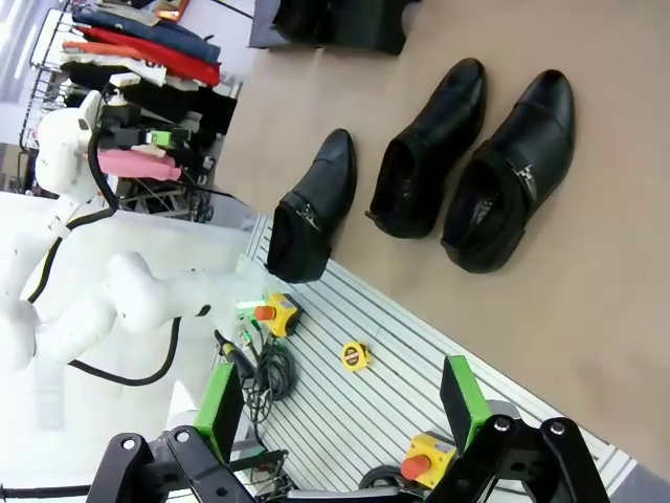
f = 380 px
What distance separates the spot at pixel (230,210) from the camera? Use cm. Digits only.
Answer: 276.3
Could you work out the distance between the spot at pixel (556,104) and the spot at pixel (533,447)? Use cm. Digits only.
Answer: 42.0
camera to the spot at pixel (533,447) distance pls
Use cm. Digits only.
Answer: 8.3
